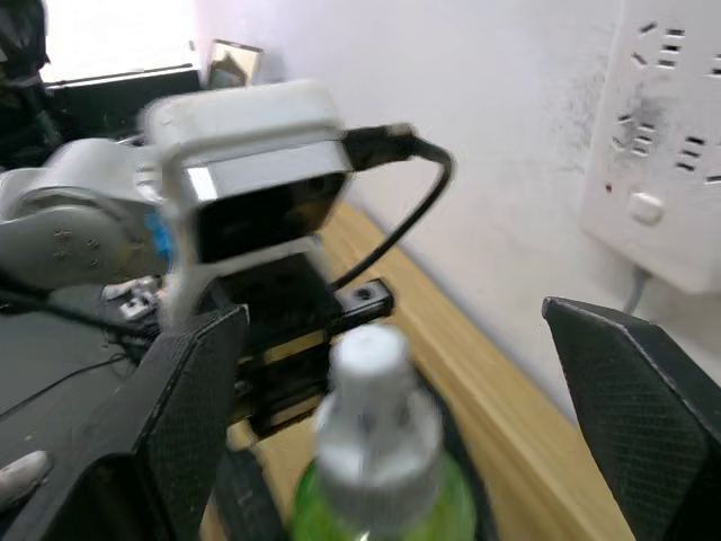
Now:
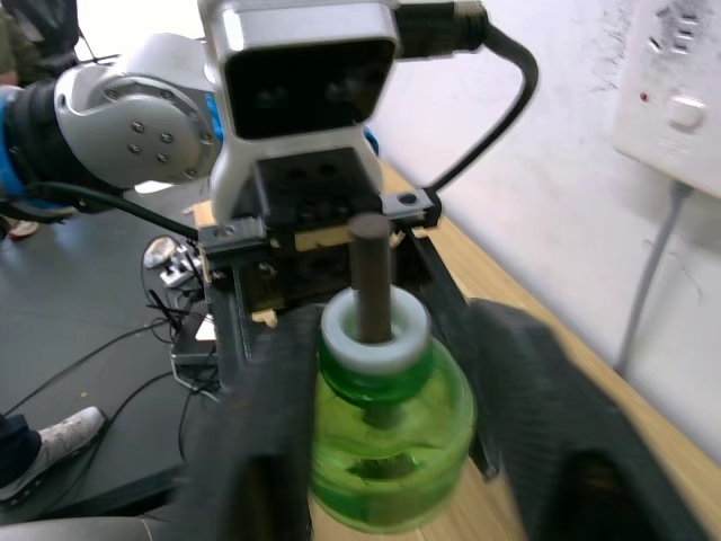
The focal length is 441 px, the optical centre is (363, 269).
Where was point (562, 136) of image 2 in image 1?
[531, 207]
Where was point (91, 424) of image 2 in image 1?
[36, 469]
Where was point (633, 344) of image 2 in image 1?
hidden
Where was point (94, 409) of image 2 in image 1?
[40, 453]
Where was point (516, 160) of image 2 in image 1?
[486, 223]
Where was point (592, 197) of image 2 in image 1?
[559, 267]
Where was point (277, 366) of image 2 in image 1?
on the gripper
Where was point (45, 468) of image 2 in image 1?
out of view
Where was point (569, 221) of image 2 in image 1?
[537, 286]
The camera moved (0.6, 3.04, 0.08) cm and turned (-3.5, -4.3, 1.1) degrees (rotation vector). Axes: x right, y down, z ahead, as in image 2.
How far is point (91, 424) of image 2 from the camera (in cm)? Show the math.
Same point in image 1: (36, 469)
Lens distortion: too large to triangulate
Estimated depth ≈ 111.4 cm
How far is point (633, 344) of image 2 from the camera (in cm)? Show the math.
Same point in image 1: hidden, so can't triangulate
Estimated depth ≈ 35.6 cm
